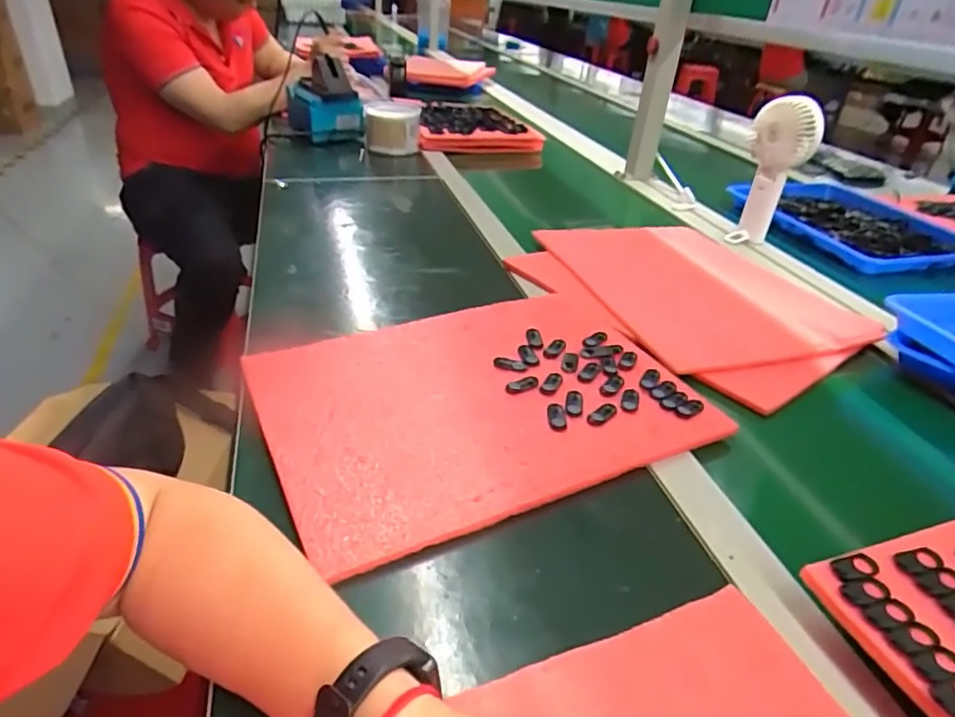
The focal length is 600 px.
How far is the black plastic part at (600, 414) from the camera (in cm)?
48.7
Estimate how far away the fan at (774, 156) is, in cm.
86.2
